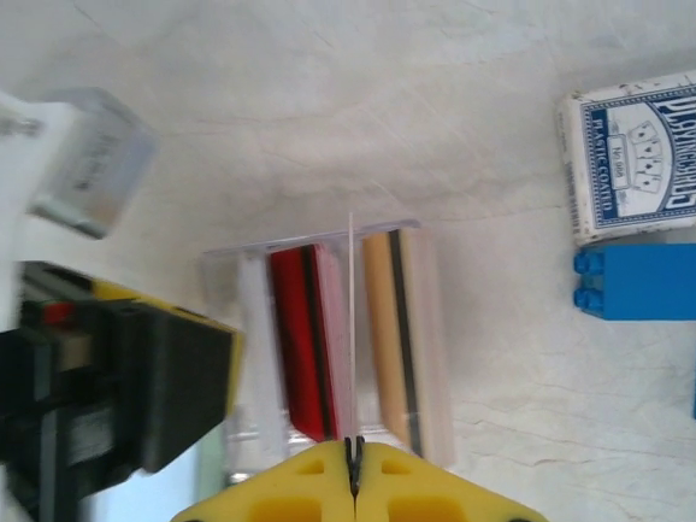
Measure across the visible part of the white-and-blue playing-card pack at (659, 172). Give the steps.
Actual size ≈ 6.4 cm
Endpoints: (645, 80), (668, 228)
Apparent size = √((668 − 645)² + (228 − 80)²) = 150 px
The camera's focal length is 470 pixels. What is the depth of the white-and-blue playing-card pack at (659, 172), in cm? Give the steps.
Depth = focal length × actual size ÷ apparent size = 470 × 6.4 ÷ 150 = 20.1 cm
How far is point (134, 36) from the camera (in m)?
0.258
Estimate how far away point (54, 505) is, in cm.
13.5
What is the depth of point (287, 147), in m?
0.248
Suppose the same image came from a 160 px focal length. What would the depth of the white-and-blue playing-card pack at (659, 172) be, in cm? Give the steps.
Depth = focal length × actual size ÷ apparent size = 160 × 6.4 ÷ 150 = 6.8 cm
